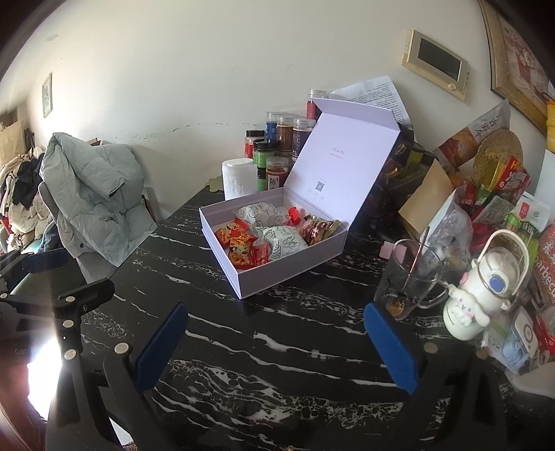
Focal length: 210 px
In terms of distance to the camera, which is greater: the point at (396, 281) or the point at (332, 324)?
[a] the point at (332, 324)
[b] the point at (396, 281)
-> a
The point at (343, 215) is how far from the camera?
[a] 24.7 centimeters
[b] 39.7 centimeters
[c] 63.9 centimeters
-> b
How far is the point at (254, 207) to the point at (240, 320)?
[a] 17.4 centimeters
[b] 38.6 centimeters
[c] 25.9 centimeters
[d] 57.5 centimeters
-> c
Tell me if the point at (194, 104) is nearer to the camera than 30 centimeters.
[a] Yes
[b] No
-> b
